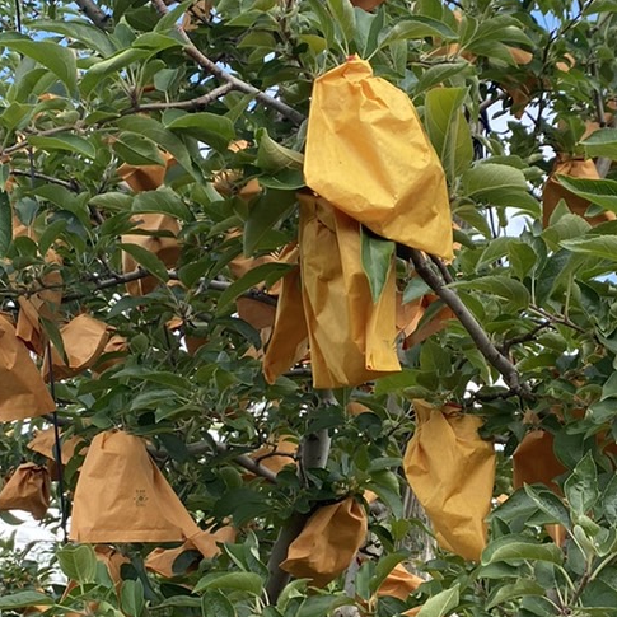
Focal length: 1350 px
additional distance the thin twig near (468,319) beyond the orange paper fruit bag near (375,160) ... 19.9 centimetres
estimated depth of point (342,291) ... 111.3 centimetres
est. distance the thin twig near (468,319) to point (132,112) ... 39.9 centimetres
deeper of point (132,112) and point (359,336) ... point (132,112)
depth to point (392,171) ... 105.2 centimetres
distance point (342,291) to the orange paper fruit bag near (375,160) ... 11.7 centimetres
